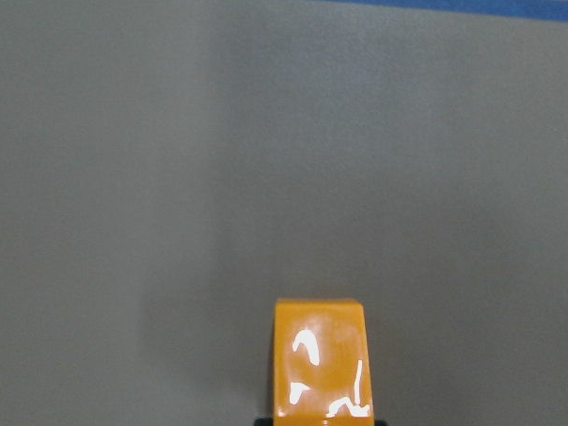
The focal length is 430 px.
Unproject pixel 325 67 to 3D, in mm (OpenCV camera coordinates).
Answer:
(18, -64, 190)

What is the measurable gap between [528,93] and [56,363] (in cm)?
23.0

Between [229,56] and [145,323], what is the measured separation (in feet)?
0.399

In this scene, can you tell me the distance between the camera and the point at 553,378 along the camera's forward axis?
171 millimetres

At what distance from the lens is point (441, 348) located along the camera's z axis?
6.87 inches

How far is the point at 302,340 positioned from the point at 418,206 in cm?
7.5

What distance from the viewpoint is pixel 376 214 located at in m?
0.182

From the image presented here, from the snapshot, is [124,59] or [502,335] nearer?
[502,335]

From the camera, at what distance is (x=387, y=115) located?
186mm

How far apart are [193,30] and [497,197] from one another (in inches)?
5.92

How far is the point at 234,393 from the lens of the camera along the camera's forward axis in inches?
7.02

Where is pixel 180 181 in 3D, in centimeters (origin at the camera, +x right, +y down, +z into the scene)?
(-4.5, -1.4, 18.9)

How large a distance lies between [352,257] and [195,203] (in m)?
0.071

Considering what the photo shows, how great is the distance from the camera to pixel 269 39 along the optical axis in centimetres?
19.3

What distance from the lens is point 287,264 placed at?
18.2 cm

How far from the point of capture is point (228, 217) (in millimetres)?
186

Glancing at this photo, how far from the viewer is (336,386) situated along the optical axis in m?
0.143

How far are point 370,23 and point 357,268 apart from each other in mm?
107

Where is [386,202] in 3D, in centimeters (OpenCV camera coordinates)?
(4.3, -0.4, 18.2)
